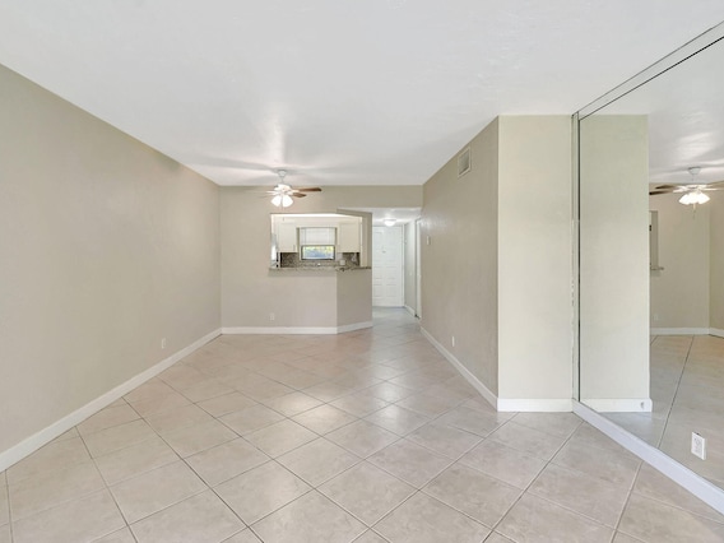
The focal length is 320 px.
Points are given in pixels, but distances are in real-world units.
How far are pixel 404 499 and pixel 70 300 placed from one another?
2859 millimetres

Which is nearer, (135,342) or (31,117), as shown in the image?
(31,117)

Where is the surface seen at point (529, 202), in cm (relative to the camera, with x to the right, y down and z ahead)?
(145, -60, 287)

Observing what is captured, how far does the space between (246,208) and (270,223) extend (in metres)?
0.50

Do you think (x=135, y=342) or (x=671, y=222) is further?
(x=135, y=342)

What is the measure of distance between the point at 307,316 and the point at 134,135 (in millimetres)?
3663

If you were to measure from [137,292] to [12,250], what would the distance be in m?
1.34

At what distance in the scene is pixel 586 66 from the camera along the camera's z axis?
2.12 m

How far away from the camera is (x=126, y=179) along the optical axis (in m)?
3.10

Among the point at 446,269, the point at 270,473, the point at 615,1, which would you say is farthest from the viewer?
the point at 446,269

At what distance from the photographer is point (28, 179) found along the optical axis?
6.87 ft

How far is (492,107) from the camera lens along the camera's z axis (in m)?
2.66

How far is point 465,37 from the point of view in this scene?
1.79 metres

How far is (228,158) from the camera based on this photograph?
3.82 meters

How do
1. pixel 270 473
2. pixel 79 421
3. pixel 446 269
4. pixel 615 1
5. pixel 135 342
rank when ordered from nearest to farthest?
pixel 615 1 < pixel 270 473 < pixel 79 421 < pixel 135 342 < pixel 446 269

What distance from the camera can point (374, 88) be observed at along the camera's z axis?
2.32 m

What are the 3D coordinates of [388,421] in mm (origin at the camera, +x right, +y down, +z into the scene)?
(207, 1250, 2659)

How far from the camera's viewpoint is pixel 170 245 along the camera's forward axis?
387cm

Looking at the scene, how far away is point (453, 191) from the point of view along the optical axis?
4001 millimetres

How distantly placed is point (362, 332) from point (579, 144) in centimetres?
428

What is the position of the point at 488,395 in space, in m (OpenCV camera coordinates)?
(1.17, 1.17, 3.05)

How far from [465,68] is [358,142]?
1.48 meters

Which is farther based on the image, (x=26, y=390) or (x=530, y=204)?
(x=530, y=204)
